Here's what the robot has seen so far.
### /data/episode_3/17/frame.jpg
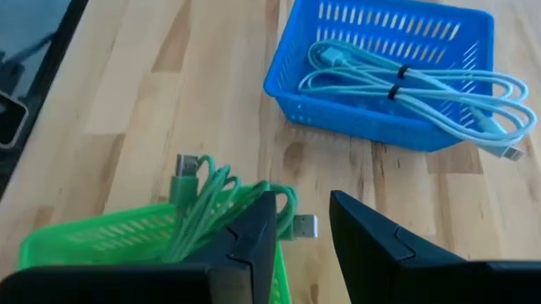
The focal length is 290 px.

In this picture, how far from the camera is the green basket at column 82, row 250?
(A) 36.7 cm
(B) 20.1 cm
(B) 20.1 cm
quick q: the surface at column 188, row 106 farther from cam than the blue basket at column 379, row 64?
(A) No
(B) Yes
(B) Yes
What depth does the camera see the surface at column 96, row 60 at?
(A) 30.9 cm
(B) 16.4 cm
(A) 30.9 cm
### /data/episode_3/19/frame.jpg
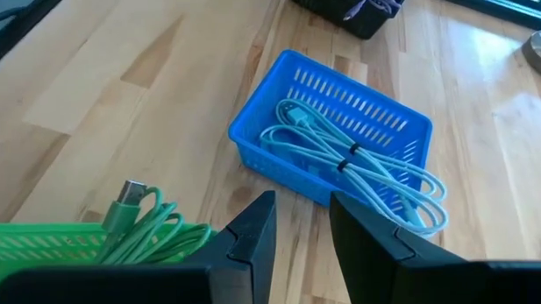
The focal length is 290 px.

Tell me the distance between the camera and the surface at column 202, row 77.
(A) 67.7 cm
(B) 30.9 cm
(B) 30.9 cm
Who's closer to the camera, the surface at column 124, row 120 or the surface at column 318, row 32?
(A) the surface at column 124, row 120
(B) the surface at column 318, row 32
(A) the surface at column 124, row 120
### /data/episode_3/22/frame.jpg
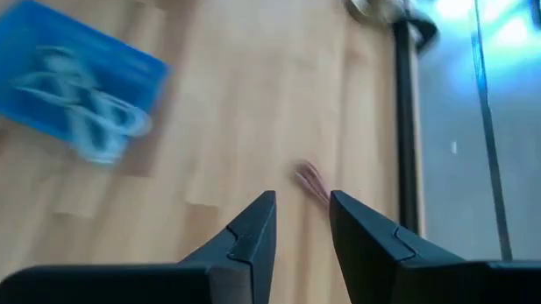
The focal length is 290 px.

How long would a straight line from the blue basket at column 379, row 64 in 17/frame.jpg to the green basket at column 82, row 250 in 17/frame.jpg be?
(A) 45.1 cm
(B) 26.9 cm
(B) 26.9 cm
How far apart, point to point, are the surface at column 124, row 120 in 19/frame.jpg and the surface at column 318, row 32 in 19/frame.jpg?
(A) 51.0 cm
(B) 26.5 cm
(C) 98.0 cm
(B) 26.5 cm
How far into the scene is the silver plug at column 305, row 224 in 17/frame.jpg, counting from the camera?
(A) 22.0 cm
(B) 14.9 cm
(B) 14.9 cm
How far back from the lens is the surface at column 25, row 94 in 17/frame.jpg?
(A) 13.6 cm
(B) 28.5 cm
(B) 28.5 cm
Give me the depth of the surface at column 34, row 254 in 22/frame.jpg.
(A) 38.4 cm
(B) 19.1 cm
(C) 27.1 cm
(C) 27.1 cm
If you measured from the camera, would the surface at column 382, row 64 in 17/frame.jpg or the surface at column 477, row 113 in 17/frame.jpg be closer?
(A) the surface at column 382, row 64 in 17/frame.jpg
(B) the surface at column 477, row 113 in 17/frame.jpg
(B) the surface at column 477, row 113 in 17/frame.jpg
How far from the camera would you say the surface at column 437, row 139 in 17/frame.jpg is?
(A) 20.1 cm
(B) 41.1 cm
(A) 20.1 cm
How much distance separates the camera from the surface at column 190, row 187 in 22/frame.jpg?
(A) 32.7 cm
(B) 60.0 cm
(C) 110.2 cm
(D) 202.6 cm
(A) 32.7 cm
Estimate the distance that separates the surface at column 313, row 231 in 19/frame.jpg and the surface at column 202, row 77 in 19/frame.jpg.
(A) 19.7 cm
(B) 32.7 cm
(A) 19.7 cm
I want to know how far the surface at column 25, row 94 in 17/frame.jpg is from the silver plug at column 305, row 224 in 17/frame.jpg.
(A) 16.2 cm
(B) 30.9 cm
(B) 30.9 cm
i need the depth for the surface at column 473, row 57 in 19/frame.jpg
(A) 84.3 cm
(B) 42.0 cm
(B) 42.0 cm
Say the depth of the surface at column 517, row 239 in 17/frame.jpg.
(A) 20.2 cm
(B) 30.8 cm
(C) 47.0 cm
(A) 20.2 cm
